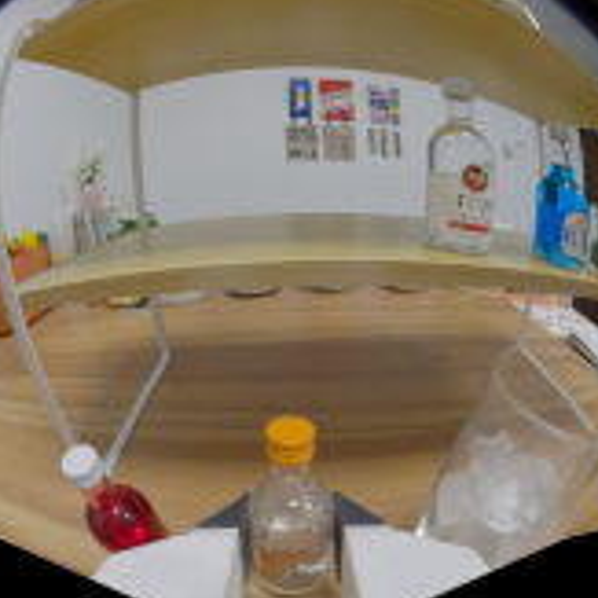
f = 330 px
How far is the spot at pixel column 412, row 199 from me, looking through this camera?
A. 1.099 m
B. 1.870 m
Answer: B. 1.870 m
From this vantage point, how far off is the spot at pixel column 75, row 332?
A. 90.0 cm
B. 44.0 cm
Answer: B. 44.0 cm
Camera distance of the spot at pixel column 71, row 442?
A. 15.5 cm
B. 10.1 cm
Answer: A. 15.5 cm
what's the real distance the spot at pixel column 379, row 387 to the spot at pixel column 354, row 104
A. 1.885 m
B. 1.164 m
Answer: A. 1.885 m
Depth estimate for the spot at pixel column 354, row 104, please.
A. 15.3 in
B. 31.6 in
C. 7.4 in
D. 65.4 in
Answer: D. 65.4 in
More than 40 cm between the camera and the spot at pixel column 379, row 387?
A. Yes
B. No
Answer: B. No
